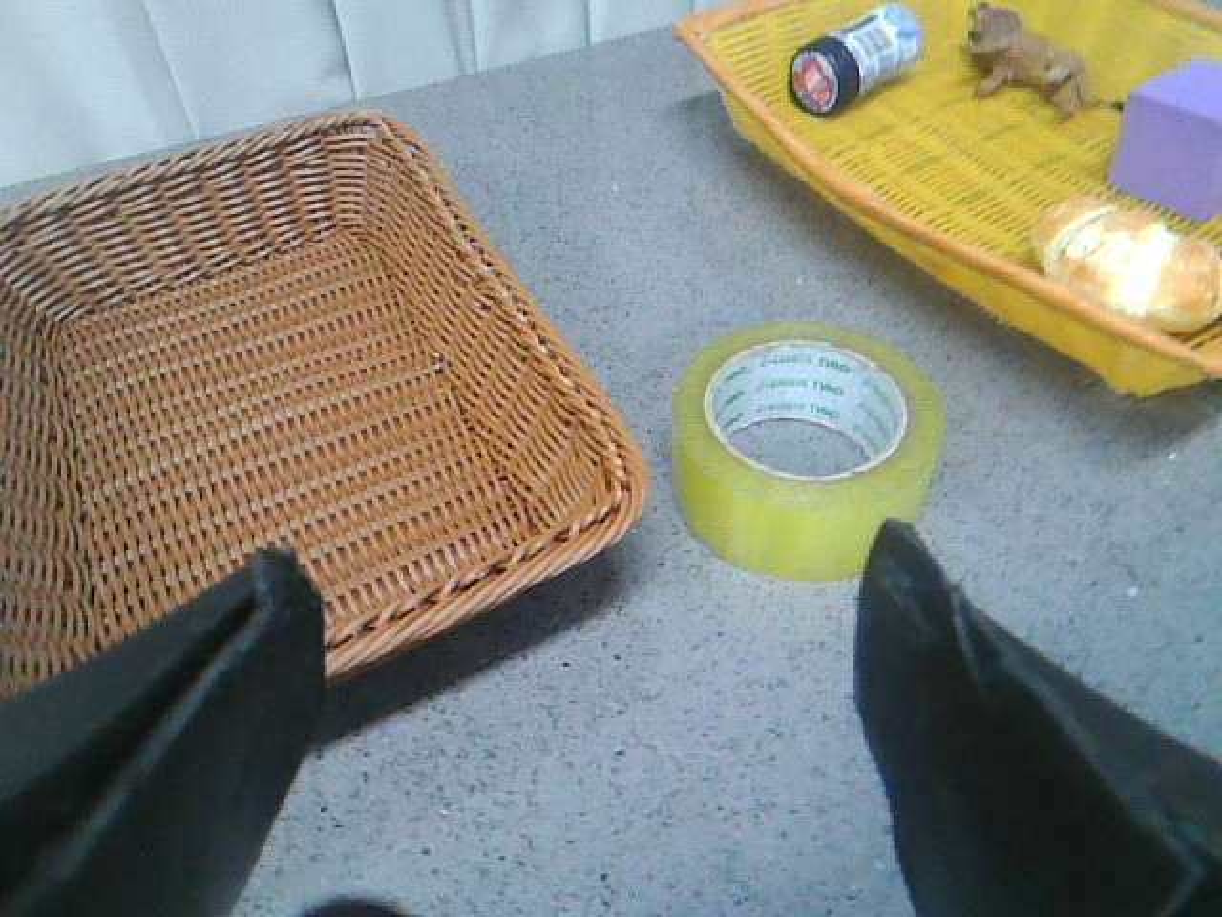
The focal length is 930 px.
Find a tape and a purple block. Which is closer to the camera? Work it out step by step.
Tape: pixel (795, 526), depth ≈ 35.6 cm
Purple block: pixel (1169, 148), depth ≈ 51.2 cm
Compare the depths: 35.6 < 51.2
Answer: tape
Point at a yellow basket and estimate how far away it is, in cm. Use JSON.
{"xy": [948, 172], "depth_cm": 56.8}
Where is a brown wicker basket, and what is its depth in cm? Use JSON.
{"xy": [270, 342], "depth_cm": 48.0}
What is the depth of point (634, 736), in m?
0.339
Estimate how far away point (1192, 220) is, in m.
0.520
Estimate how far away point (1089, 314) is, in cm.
37.8
